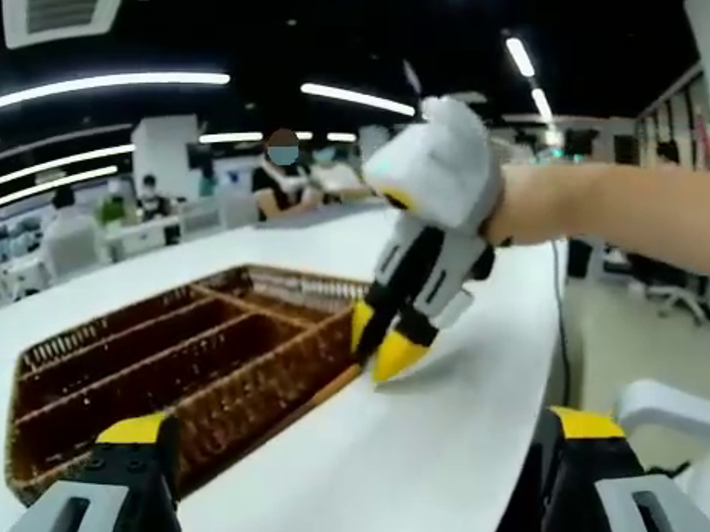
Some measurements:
Q1. what's the real distance the spot at (464, 87) to the spot at (381, 101)
(1) 115 centimeters
(2) 187 centimeters
A1. (1)

Q2. What's the z-distance of the spot at (381, 101) from the camera?
(1) 700 centimeters
(2) 397 centimeters
(3) 225 centimeters
A2. (2)

Q3. Distance between the spot at (253, 517) and the spot at (496, 355) please
(1) 23 centimeters
(2) 8 centimeters
(3) 14 centimeters
A3. (1)

Q4. Depth comparison between the spot at (496, 355) and the spot at (173, 158): which is farther?
(1) the spot at (173, 158)
(2) the spot at (496, 355)
A4. (1)

Q5. distance from the spot at (426, 136) to the spot at (224, 164)?
(1) 874 centimeters
(2) 417 centimeters
(3) 199 centimeters
A5. (2)

